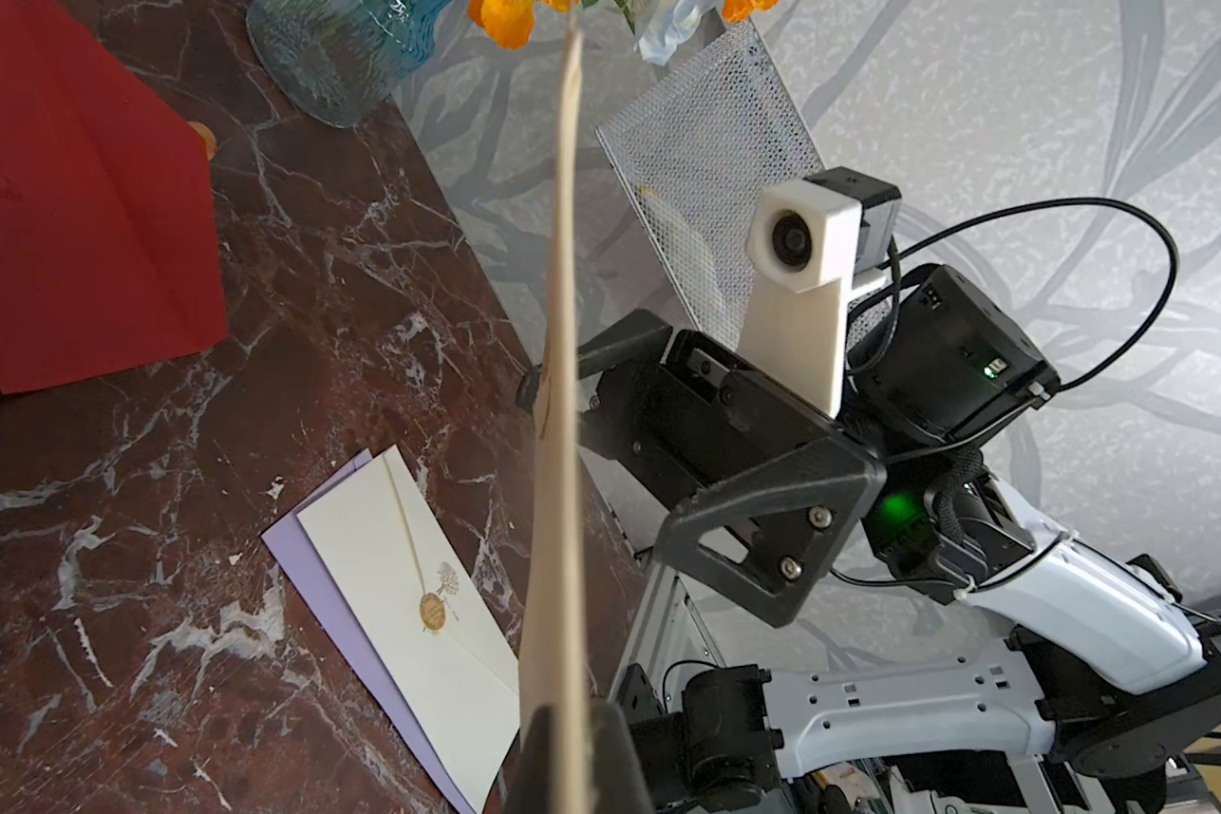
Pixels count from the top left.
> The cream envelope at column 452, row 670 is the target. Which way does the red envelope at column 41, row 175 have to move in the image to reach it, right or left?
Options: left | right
right
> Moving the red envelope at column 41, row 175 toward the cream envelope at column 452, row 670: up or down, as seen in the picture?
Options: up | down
down
